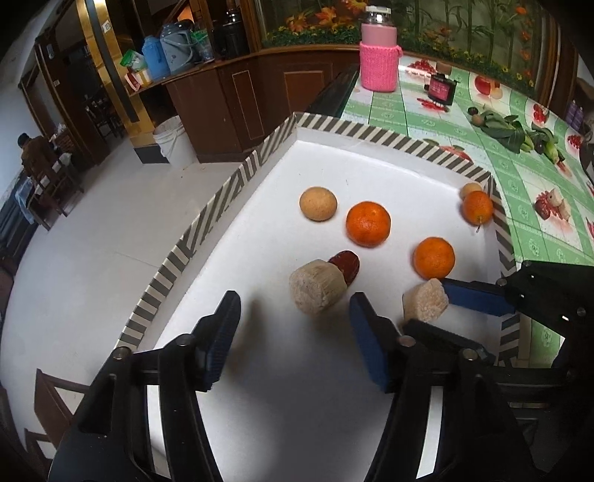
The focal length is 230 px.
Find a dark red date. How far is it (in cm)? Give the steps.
Position in the image: (347, 261)
Opposite edges: (338, 252), (356, 275)
Size in pixels = sqrt((356 - 338)^2 + (275 - 252)^2) = 29 px
True size ≈ 1.9 cm
Distance from the camera = focal length * true size / size in pixels = 230 * 1.9 / 29 = 15.1 cm
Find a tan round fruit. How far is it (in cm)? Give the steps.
Position in the image: (318, 203)
Opposite edges: (299, 204), (337, 204)
Size in pixels = 337 - 299 = 38 px
True size ≈ 2.9 cm
Distance from the camera = focal length * true size / size in pixels = 230 * 2.9 / 38 = 17.6 cm
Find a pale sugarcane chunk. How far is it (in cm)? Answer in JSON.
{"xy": [317, 291], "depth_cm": 11.8}
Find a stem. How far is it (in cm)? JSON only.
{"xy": [479, 224], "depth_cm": 15.7}
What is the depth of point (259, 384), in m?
0.12
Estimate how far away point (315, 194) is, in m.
0.16
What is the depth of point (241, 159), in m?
1.50
